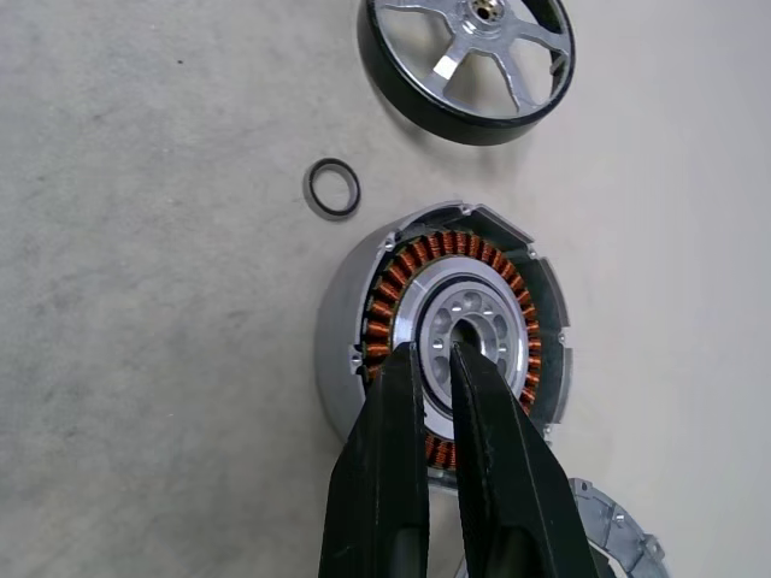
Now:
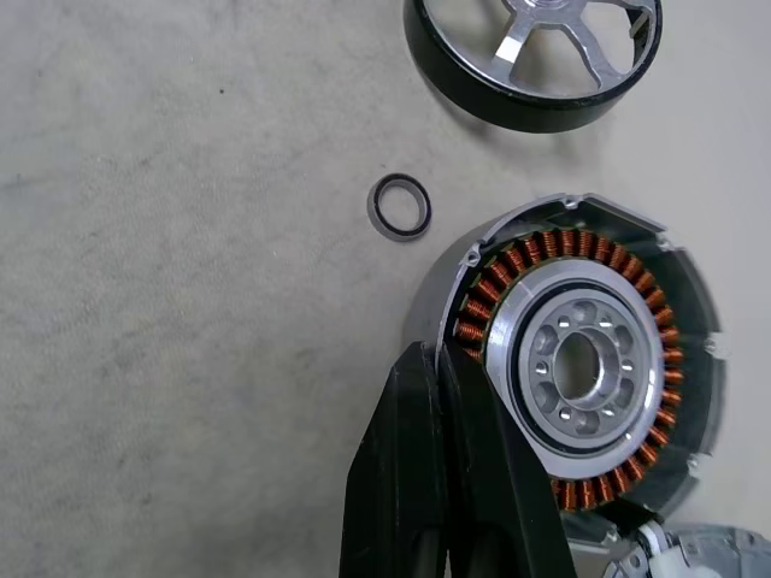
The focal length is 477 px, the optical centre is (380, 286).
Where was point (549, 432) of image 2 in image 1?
[443, 400]
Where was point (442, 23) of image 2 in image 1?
[391, 34]
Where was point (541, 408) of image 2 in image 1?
[437, 379]
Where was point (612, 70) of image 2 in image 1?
[530, 99]
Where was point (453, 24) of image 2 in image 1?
[400, 36]
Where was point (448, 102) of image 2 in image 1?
[389, 105]
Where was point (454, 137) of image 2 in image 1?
[391, 138]
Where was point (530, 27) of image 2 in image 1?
[466, 51]
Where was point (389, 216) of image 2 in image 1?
[322, 195]
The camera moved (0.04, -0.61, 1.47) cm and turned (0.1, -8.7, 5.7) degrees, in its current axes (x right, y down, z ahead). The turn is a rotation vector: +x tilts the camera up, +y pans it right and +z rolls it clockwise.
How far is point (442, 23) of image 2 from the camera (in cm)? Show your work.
Match in image 1: (391, 34)
Lens distortion: small
With the camera's turn undone = (391, 34) rotated by (-0.1, 8.7, -5.7) degrees = (439, 29)
Shift in y = 29 - 23 = 6 px, too small to triangulate
Estimated depth ~ 15.9 cm
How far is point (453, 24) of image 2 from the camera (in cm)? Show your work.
Match in image 1: (400, 36)
Lens distortion: small
With the camera's turn undone = (400, 36) rotated by (-0.1, 8.7, -5.7) degrees = (448, 29)
Shift in x = 448 - 453 = -5 px, too small to triangulate
Estimated depth ~ 16.0 cm
